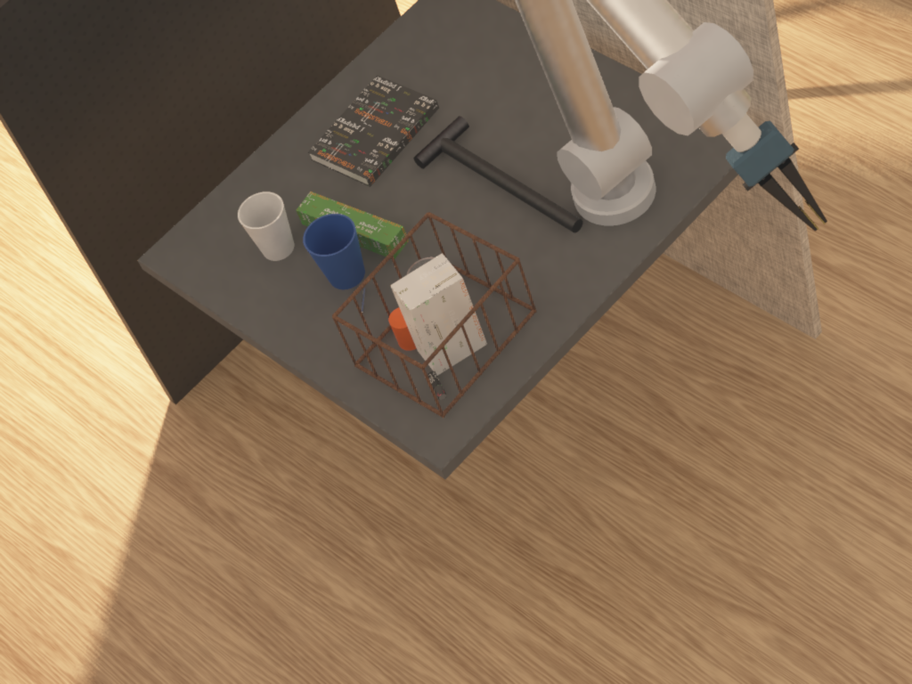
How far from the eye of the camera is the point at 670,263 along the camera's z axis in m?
3.996

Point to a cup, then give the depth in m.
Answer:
[336, 249], 3.349 m

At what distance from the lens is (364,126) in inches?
138.38

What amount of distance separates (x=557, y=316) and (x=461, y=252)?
186mm

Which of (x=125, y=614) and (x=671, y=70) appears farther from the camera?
(x=125, y=614)

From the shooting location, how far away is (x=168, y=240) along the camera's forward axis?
11.462 ft

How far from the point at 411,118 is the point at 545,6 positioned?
0.563 meters

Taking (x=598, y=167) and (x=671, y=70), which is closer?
(x=671, y=70)

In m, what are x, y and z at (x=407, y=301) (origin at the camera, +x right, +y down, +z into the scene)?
(-0.073, -0.061, 3.063)

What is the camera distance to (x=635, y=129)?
3204mm

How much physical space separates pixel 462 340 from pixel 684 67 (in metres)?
0.696

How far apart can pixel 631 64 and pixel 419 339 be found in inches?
28.75

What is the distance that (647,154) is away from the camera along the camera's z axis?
323.4 cm

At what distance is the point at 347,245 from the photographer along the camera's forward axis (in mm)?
3249

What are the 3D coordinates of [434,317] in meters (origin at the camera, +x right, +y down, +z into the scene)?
(-0.033, -0.037, 3.092)

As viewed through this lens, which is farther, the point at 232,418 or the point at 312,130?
the point at 232,418

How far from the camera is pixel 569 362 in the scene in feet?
12.827

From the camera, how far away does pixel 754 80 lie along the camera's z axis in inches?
129.85
